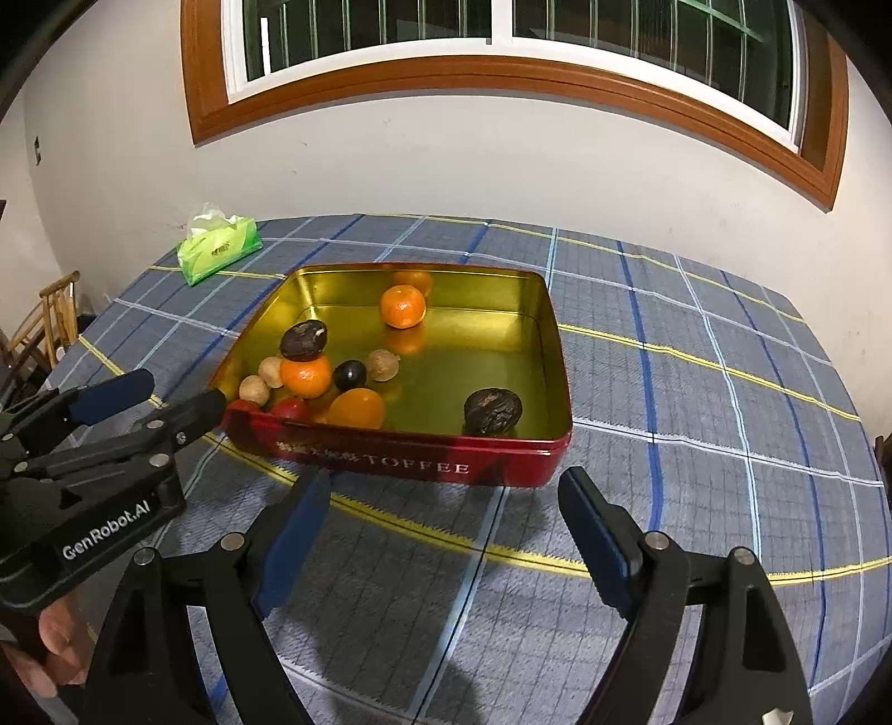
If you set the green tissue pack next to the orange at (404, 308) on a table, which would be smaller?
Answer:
The orange.
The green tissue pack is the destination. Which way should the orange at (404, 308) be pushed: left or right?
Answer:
Left.
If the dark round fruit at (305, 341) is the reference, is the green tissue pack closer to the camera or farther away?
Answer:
Farther.
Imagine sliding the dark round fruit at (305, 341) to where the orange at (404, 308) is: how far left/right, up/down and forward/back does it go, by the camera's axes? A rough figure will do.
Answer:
2 inches right, 1 inch up, 3 inches forward.
